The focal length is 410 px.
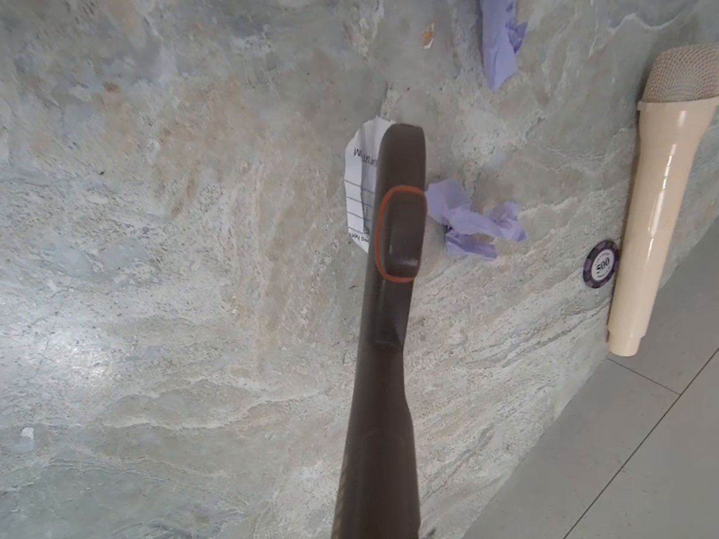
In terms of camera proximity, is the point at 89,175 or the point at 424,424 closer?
the point at 89,175

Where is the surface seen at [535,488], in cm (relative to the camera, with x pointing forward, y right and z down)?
(44.2, 20.4, 23.8)

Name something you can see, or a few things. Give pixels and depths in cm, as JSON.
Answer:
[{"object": "beige microphone", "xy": [662, 195], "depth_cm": 33.1}, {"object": "brush", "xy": [380, 396], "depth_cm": 11.0}]

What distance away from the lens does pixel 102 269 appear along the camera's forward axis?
0.21 metres

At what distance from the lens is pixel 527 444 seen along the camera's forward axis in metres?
0.40

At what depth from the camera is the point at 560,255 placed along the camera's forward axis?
1.135 feet

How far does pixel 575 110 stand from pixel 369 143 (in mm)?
166

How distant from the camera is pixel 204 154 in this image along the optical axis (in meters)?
0.22

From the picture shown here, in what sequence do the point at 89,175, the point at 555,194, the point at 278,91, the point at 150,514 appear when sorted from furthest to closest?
1. the point at 555,194
2. the point at 150,514
3. the point at 278,91
4. the point at 89,175

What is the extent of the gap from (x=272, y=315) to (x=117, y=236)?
0.09m

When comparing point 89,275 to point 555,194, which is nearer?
point 89,275

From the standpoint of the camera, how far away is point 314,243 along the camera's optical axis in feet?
0.83

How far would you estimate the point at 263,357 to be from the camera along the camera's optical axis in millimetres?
257

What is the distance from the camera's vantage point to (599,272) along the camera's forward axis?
0.37 meters

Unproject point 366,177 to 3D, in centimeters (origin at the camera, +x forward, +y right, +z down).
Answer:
(25.8, 0.4, -4.9)

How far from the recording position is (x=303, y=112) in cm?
23.6

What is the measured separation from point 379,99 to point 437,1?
5.8 cm

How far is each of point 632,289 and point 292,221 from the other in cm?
30.7
